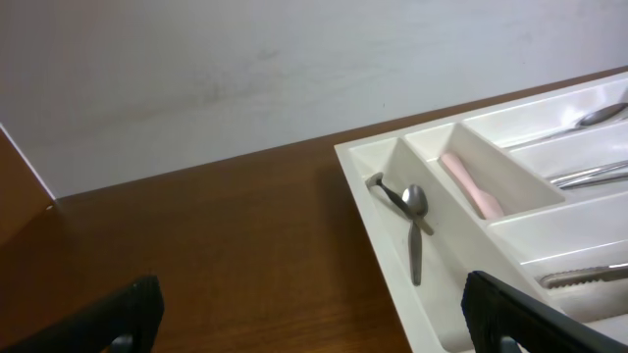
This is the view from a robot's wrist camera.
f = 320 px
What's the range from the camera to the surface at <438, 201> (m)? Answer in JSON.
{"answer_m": 0.336}
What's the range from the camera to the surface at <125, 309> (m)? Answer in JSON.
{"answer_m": 0.077}
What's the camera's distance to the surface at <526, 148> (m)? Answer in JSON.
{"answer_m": 0.355}
